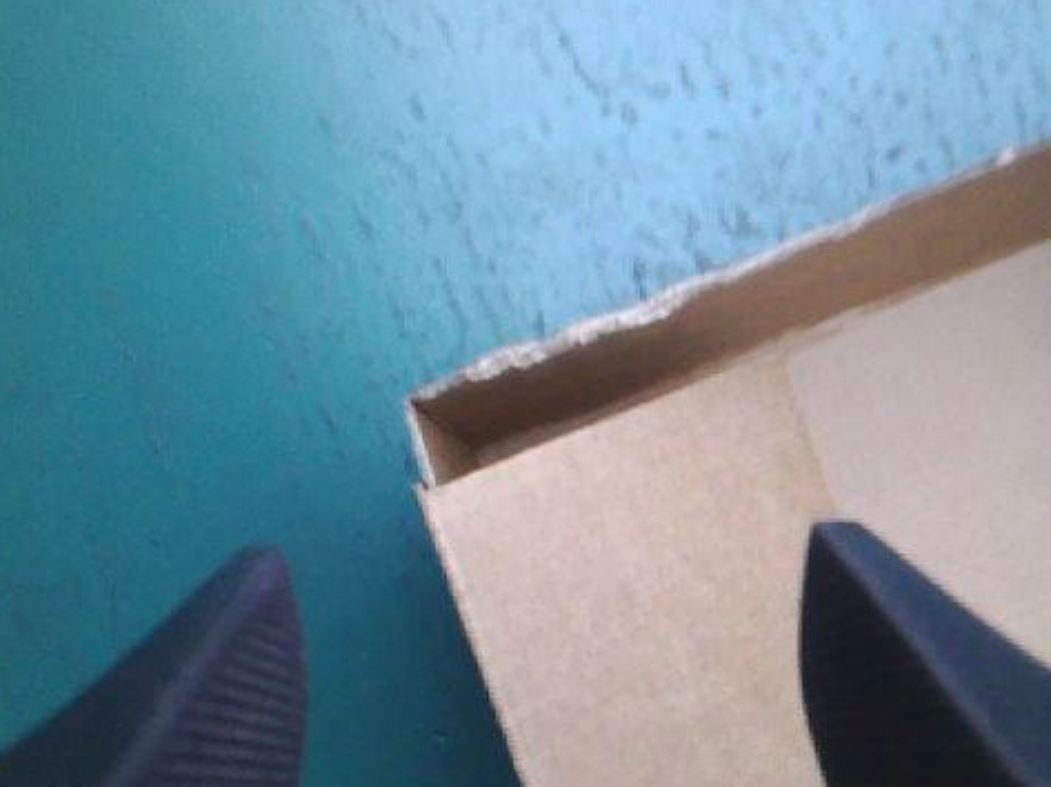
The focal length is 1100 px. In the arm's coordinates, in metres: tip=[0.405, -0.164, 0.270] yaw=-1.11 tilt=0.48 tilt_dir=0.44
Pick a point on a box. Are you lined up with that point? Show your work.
Box: at (985, 370)
Where the gripper would land: (537, 516)
Offset right in the image ≈ 0.132 m
Offset up in the image ≈ 0.038 m
Image right, in the arm's axes = (cos(yaw), sin(yaw)) = (cos(-1.11), sin(-1.11)) = (0.445, -0.896)
Image up, in the arm's axes = (-sin(yaw), cos(yaw)) = (0.896, 0.445)
Move = offset right * image right + offset up * image up = 0.132 * (0.445, -0.896) + 0.038 * (0.896, 0.445) = (0.093, -0.101) m
Target = tip + move = (0.405, -0.164) + (0.093, -0.101) = (0.498, -0.265) m
Length of the move = sqrt(0.093^2 + (-0.101)^2) = 0.137 m
Lined up (within 0.02 m)? 0.137 >= 0.02, so no
